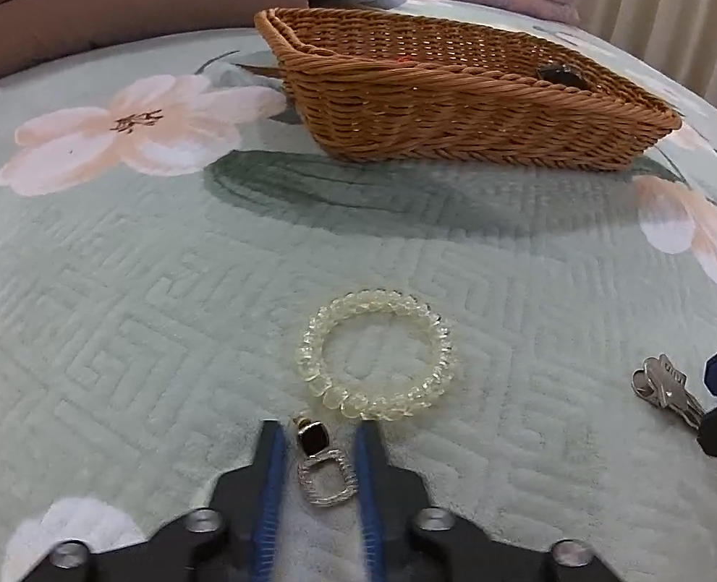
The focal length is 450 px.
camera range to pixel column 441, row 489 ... 5 inches
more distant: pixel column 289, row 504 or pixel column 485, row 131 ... pixel column 485, row 131
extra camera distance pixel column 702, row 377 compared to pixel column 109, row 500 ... 2 inches
